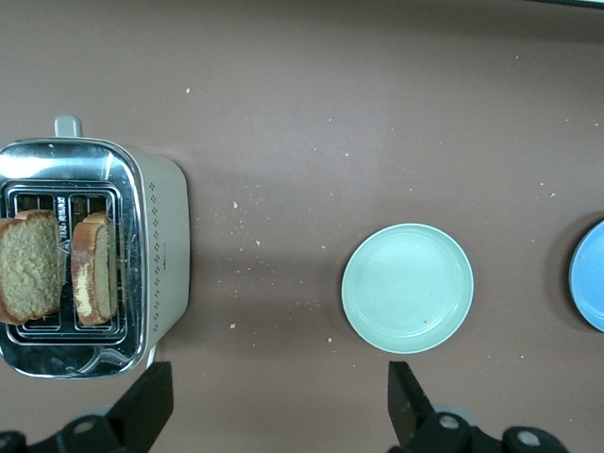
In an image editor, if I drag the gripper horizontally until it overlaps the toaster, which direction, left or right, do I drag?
left

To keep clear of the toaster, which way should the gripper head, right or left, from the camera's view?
right

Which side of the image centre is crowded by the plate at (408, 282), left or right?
right

